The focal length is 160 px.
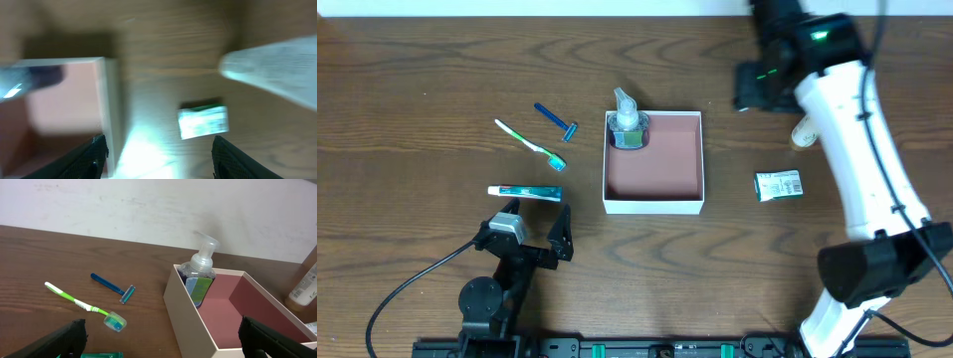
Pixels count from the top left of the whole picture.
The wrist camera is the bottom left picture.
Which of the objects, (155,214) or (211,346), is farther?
(155,214)

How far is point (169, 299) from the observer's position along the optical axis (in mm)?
347

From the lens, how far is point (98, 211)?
1.745 feet

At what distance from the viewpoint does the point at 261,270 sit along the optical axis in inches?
26.43

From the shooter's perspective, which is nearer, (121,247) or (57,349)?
(57,349)

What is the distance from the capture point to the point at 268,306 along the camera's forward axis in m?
0.324

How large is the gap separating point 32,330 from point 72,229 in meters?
0.388

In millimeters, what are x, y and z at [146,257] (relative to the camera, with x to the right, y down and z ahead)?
(-43, -37, 538)

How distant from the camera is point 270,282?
592 mm

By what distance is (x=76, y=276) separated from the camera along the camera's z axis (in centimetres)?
38.1

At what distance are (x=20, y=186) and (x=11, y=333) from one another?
16.96 inches

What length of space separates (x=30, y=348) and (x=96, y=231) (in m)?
0.556

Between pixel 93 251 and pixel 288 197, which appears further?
pixel 288 197

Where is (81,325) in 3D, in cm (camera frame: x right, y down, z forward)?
(-4.4, 3.2, 8.9)

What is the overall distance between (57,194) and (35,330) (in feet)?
1.349

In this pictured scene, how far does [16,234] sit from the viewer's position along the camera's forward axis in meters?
0.473

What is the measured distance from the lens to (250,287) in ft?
1.211
